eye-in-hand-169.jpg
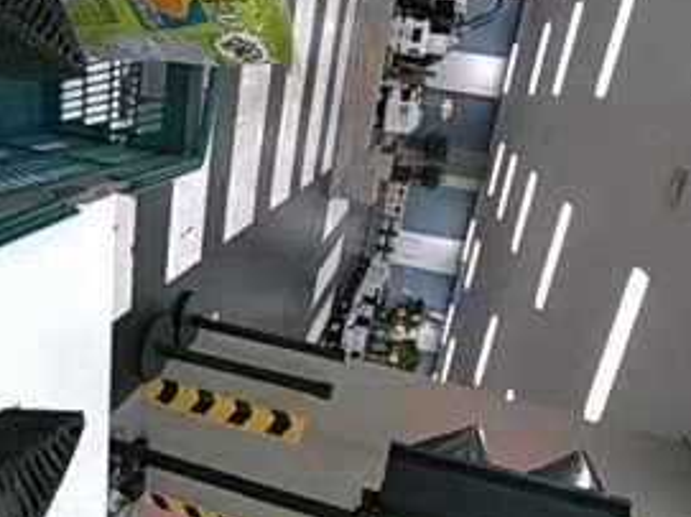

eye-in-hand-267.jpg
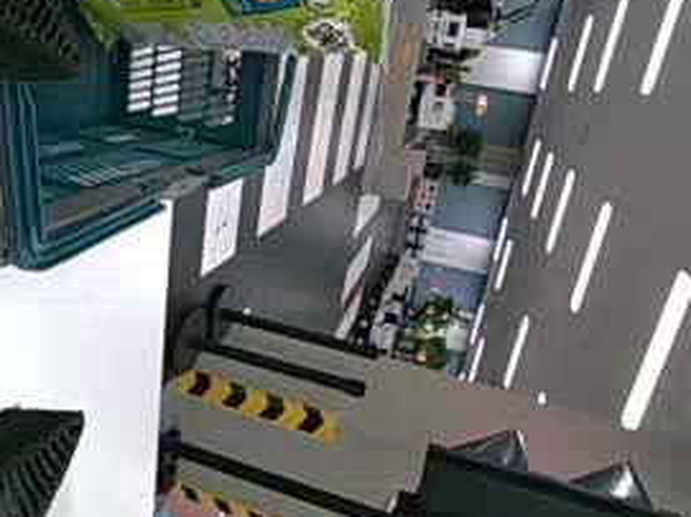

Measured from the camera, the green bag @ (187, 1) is 1 ft away.
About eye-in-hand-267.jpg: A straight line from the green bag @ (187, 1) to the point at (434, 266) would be 49 ft long.
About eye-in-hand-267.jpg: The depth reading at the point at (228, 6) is 1 ft.
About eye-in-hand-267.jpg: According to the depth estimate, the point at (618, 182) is 20 ft from the camera.
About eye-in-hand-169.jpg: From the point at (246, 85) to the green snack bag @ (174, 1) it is 10 ft.
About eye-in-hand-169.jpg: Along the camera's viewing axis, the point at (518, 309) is 25 ft out.
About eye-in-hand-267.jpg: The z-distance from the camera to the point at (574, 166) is 27 ft.
